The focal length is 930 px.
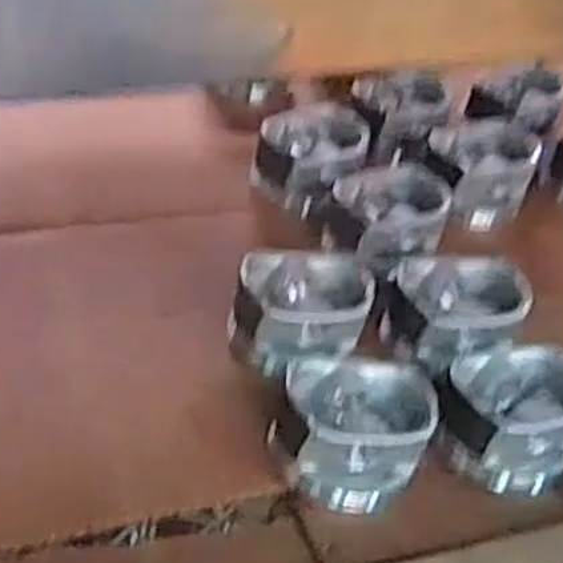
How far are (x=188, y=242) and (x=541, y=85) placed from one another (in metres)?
0.323

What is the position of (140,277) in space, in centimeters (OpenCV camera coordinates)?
(-9.0, -0.3, 58.8)

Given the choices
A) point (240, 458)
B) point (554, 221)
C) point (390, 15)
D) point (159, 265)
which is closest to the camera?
point (240, 458)

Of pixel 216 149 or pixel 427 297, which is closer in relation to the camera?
pixel 427 297

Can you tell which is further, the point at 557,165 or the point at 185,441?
the point at 557,165

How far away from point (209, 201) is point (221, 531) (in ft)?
0.982

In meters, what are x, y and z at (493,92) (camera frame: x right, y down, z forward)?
(0.166, -0.150, 0.774)

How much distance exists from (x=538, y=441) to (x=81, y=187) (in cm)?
34.7

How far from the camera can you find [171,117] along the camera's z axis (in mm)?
723

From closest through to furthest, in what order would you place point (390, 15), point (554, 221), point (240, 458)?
1. point (240, 458)
2. point (554, 221)
3. point (390, 15)

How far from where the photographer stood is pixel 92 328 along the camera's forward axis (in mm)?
536

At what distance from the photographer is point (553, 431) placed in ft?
1.644

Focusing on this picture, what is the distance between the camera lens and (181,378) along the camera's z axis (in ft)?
1.709

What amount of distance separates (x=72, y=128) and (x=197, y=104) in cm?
11.3

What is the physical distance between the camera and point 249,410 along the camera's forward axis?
511 millimetres

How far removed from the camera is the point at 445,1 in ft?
4.985

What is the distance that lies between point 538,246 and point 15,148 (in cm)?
37.8

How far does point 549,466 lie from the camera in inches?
20.05

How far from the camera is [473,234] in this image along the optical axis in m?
0.667

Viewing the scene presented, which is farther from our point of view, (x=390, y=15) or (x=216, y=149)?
(x=390, y=15)

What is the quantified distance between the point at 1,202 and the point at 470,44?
108.2 centimetres

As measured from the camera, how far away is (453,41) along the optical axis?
1.536 m

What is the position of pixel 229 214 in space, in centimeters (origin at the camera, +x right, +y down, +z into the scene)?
(-3.8, -4.8, 67.7)
